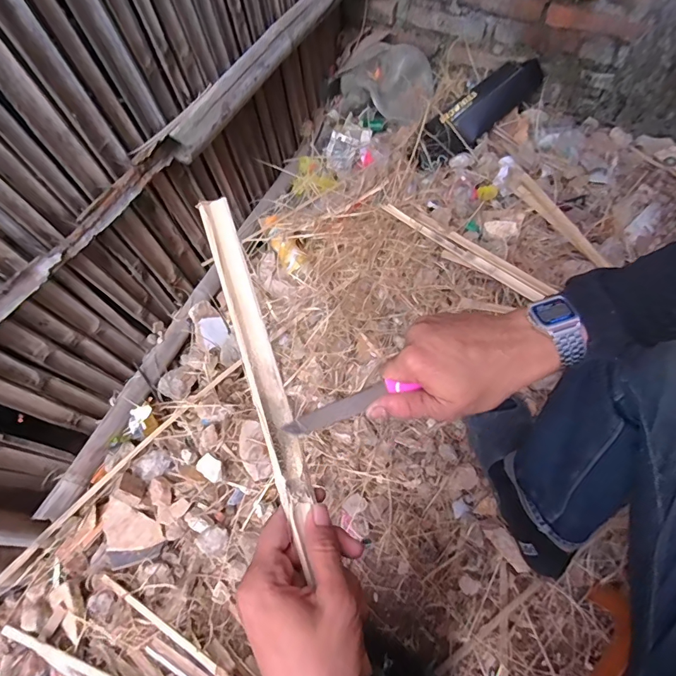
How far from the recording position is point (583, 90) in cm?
106.3

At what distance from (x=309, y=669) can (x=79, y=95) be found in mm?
737

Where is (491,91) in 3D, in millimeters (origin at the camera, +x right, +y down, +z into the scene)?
(384, -617, 1046)

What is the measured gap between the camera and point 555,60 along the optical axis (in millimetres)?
1043

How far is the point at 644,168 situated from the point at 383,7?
0.819 metres

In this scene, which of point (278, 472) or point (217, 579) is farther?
point (217, 579)

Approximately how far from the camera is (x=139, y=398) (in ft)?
2.656

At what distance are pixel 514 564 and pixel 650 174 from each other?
95.0 centimetres

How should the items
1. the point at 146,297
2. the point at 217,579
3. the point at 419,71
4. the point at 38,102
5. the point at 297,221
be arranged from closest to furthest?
the point at 38,102 < the point at 217,579 < the point at 146,297 < the point at 297,221 < the point at 419,71

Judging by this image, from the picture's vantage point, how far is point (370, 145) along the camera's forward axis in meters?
1.080

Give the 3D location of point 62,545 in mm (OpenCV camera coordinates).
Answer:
(-479, 361, 726)

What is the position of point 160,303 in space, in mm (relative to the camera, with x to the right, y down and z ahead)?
(-366, -71, 858)

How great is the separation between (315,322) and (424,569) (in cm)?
51.6

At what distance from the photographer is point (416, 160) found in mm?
1031

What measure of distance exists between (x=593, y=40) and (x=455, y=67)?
1.109ft

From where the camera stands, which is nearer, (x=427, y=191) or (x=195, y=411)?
(x=195, y=411)

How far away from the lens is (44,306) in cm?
65.7

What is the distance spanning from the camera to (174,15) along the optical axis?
0.688 metres

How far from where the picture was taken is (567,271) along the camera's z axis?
905mm

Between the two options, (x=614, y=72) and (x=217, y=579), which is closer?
(x=217, y=579)

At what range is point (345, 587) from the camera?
26.9cm

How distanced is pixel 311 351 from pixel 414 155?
1.830 ft

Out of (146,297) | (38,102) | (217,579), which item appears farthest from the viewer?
(146,297)
